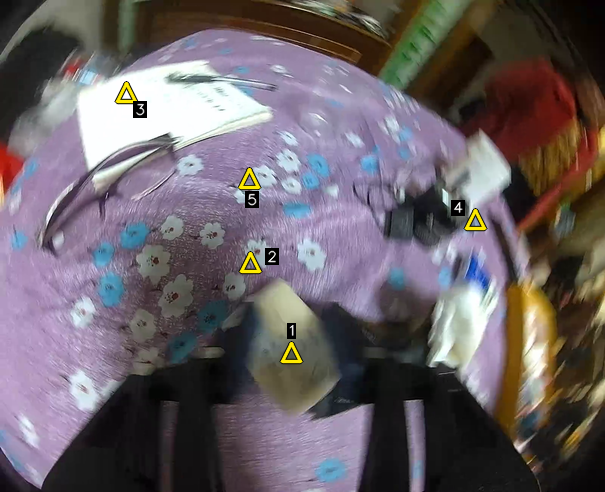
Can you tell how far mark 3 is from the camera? 17.4 cm
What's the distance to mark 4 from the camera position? 31.1 cm
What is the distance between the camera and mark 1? 10.3 cm
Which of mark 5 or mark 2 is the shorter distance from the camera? mark 2
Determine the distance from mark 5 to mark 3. 20.2 cm
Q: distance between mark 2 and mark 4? 38.6 cm
